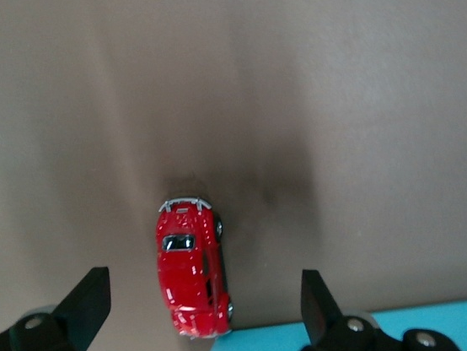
Prompt: Tell me the width of the red beetle toy in the real world. Give it in cm.
Response: 4.9cm

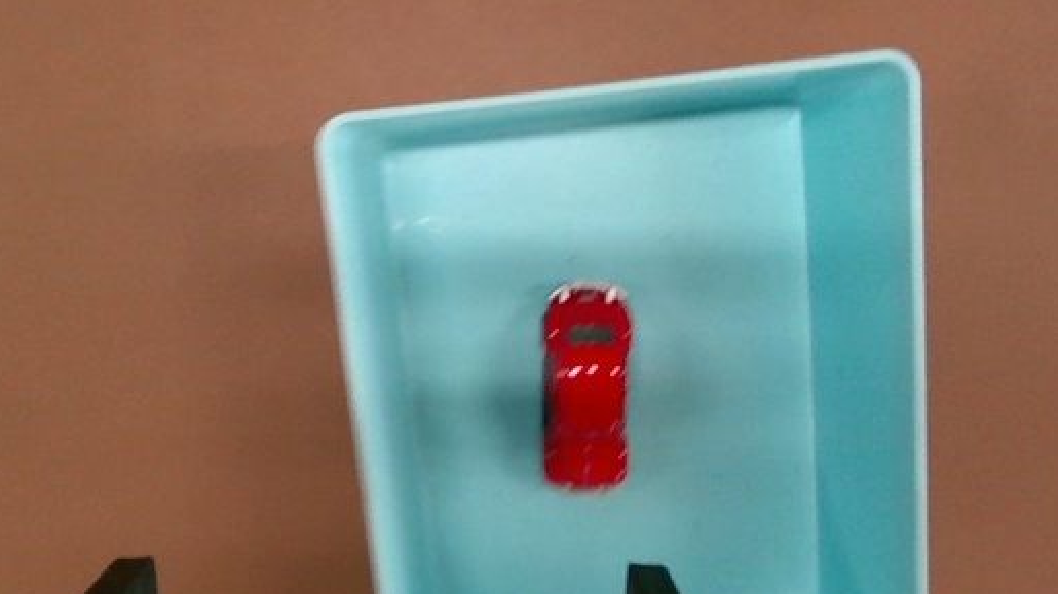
Prompt: Tell me the width of the toy in the real world. Give it in cm.
Response: 4.2cm

